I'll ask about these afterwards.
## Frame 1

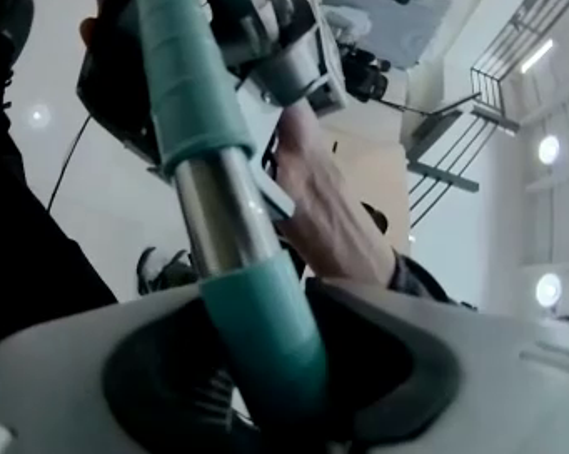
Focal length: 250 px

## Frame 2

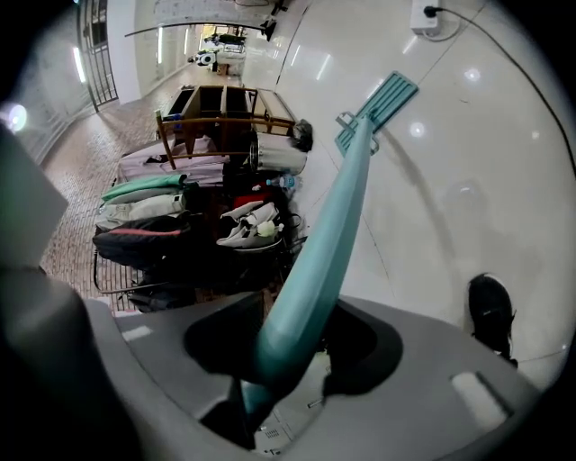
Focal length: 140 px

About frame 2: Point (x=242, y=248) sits 0.74 meters from the camera.
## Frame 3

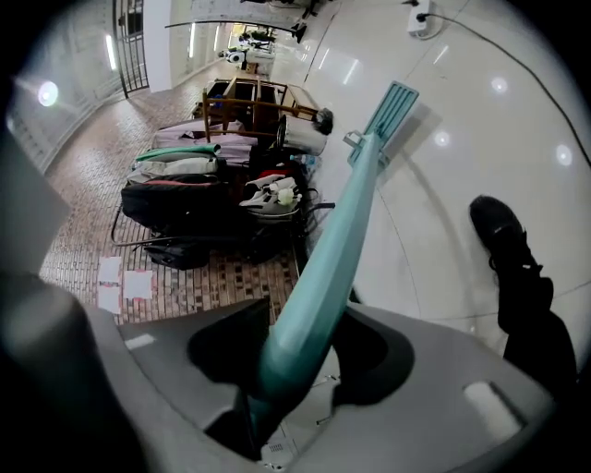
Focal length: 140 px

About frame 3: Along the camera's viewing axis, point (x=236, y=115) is 0.99 meters out.
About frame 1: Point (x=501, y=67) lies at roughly 3.25 meters from the camera.
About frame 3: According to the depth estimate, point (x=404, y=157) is 0.38 meters from the camera.
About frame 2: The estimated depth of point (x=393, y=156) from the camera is 0.32 meters.
